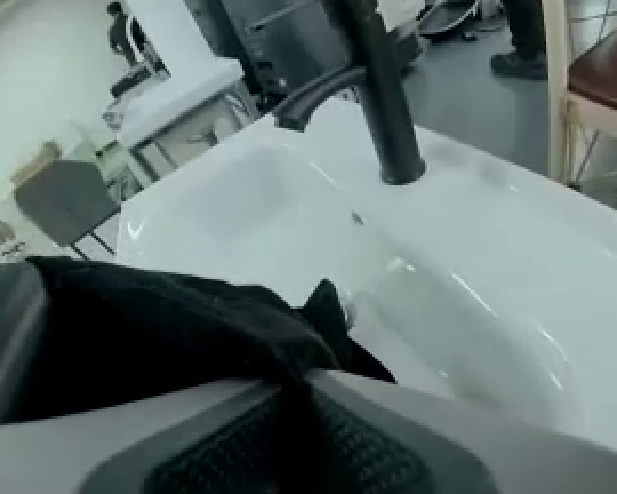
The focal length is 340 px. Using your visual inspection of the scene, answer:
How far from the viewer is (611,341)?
0.531ft

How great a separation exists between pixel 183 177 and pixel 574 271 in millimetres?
560

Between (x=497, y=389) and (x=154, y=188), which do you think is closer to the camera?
(x=497, y=389)

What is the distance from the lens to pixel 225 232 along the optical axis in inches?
21.99

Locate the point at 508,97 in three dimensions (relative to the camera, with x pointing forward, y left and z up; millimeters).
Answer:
(1250, -846, 607)

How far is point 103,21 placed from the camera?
3.228m

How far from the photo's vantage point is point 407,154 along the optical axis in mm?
312

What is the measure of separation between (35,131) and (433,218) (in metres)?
4.864

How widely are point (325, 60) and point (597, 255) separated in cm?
150.1

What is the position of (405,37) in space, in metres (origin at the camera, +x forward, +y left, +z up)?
(1.569, -0.516, 1.076)

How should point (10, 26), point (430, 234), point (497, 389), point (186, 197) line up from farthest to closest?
point (10, 26) → point (186, 197) → point (430, 234) → point (497, 389)

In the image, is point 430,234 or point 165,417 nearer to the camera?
point 165,417

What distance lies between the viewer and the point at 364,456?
3.42 inches

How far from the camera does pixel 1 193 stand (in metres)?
3.450

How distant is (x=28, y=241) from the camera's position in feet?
9.657

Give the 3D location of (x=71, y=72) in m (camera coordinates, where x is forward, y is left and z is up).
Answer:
(3.334, 2.868, 2.044)

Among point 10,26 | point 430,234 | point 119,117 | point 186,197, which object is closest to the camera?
point 430,234

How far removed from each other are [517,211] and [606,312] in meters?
0.102

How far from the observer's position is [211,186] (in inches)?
21.17

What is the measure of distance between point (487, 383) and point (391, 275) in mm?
142

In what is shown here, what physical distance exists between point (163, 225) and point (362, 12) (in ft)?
1.327

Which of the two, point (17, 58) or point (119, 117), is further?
point (17, 58)

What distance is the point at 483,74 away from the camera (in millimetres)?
1412
